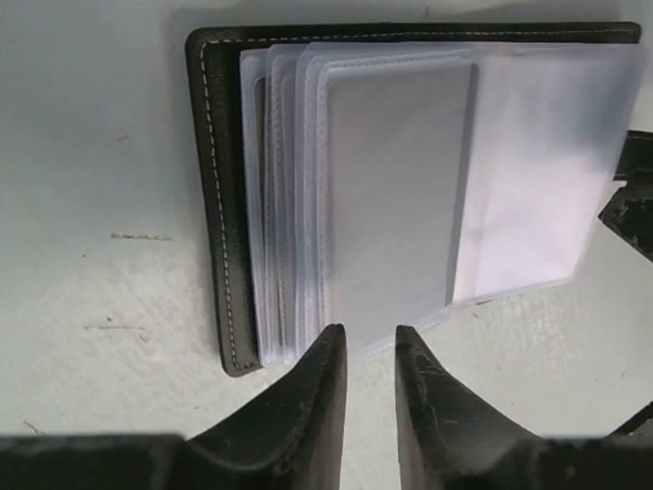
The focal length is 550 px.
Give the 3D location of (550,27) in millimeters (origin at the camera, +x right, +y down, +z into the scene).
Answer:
(74, -72, 180)

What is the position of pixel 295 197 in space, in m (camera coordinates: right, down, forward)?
(-0.008, -0.012, 0.149)

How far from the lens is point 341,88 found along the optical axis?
140 millimetres

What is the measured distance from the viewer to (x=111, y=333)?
163 millimetres

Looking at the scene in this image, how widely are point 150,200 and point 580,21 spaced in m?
0.153

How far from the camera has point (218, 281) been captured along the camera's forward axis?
0.541 ft

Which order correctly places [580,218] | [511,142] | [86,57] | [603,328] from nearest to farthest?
[86,57], [511,142], [580,218], [603,328]

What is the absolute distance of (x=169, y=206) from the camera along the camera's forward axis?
0.154m

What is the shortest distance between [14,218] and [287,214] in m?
0.066

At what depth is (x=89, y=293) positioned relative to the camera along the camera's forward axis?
0.509 feet

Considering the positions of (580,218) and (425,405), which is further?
(580,218)

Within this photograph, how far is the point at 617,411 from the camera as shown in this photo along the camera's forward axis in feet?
1.096

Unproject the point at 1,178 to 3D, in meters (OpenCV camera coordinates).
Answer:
(-0.074, -0.015, 0.135)

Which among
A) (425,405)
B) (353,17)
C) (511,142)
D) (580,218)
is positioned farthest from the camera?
(580,218)

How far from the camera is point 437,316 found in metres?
0.196

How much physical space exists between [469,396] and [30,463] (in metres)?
0.073

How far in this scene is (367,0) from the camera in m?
0.153

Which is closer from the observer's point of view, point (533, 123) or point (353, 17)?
point (353, 17)

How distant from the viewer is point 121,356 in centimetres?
16.8

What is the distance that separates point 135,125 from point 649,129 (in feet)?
0.674

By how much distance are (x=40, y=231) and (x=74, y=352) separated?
0.038m

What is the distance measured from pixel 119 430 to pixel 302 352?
64 millimetres

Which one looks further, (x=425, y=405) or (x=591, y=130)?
(x=591, y=130)
